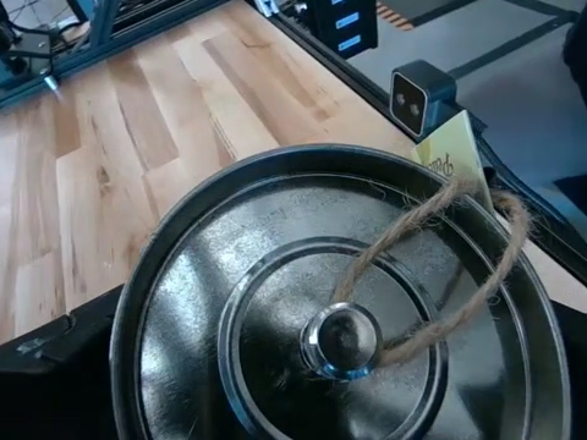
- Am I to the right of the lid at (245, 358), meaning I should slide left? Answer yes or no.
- Yes
